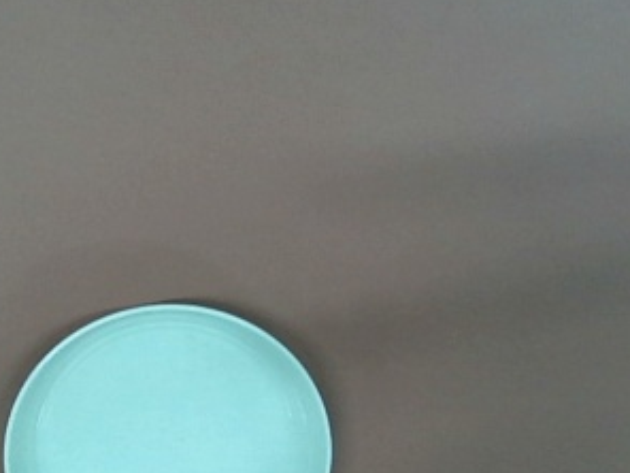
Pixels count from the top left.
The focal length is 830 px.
From the viewpoint of this photo, the spot at pixel (230, 128) is 0.475 meters away.
From the viewpoint of this photo, the spot at pixel (328, 310) is 0.508 meters away.
From the viewpoint of this photo, the spot at pixel (413, 408) is 0.532 meters away.
From the viewpoint of this photo, the spot at pixel (156, 397) is 0.494 meters away.
From the viewpoint of this photo, the spot at pixel (103, 320) is 0.454 meters away.
